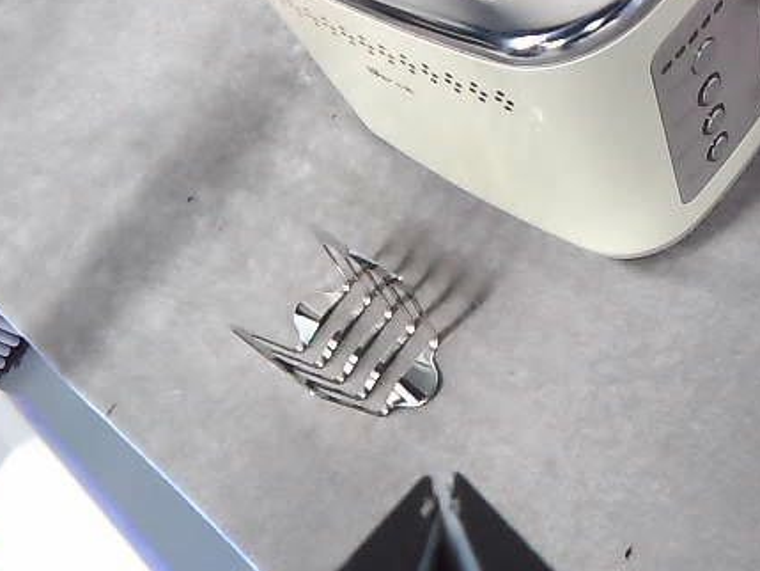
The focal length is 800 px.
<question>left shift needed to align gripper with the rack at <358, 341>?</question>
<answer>Yes.</answer>
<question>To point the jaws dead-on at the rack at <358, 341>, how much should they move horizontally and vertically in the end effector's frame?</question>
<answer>Left by 5.0 centimetres, then down by 9.9 centimetres.</answer>
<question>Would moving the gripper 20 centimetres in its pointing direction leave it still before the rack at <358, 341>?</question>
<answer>Yes.</answer>
